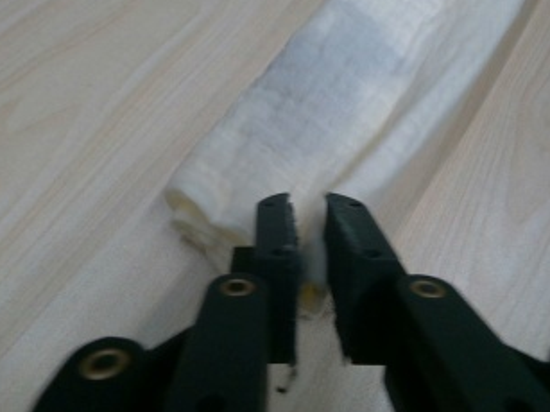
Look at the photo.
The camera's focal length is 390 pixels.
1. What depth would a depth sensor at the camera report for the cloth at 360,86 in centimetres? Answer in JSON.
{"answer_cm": 13.7}
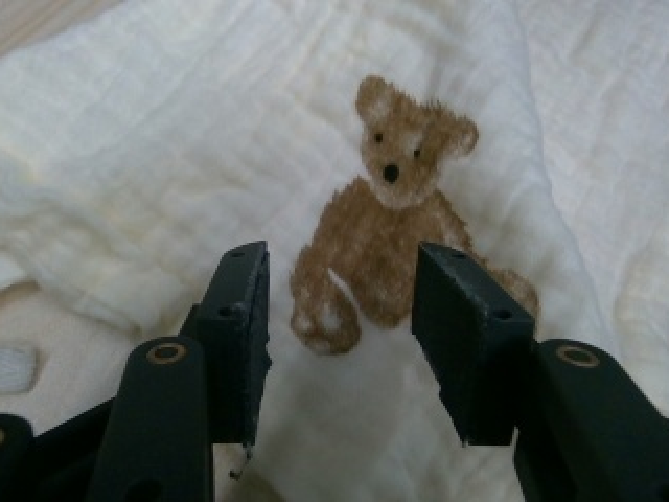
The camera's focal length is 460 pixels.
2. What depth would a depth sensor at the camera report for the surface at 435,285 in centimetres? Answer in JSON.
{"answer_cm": 9.0}
